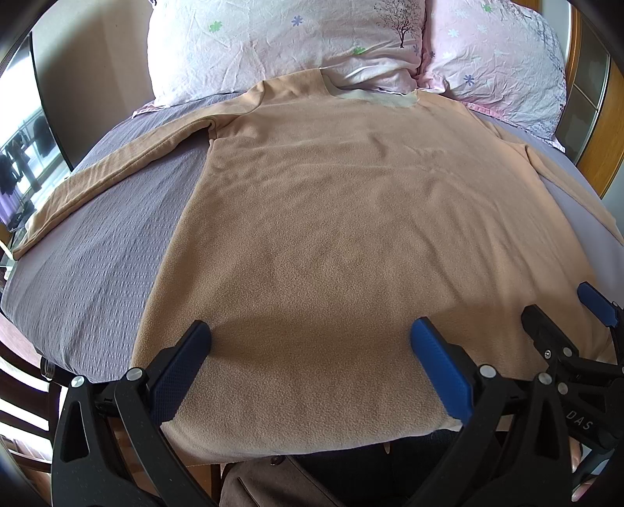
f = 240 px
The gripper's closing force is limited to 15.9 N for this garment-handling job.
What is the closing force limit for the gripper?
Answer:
15.9 N
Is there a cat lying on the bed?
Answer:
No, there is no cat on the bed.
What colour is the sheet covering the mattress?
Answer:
The sheet is a greyish purple.
I want the depth gap: how far behind the tan long-sleeved fleece shirt @ (351, 218) is point (119, 146), in inches? No need to be exact.
Answer:
5
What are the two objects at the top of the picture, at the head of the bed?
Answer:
Pillows
